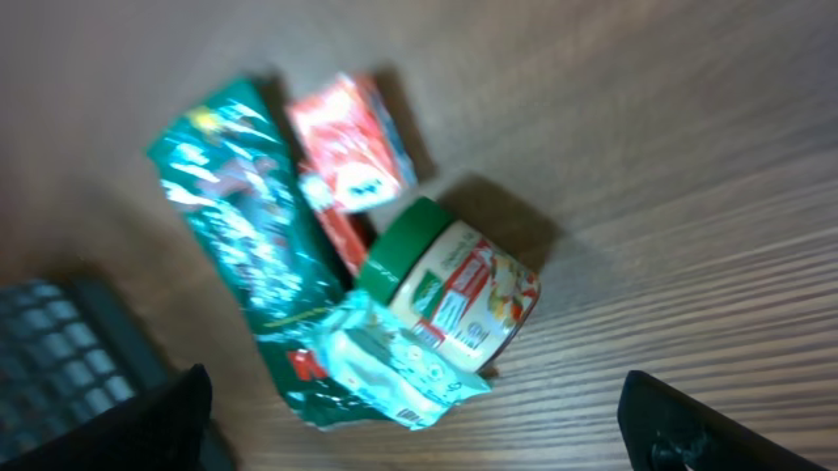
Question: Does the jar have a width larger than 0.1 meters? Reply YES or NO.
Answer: NO.

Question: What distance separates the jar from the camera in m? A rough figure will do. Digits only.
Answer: 0.21

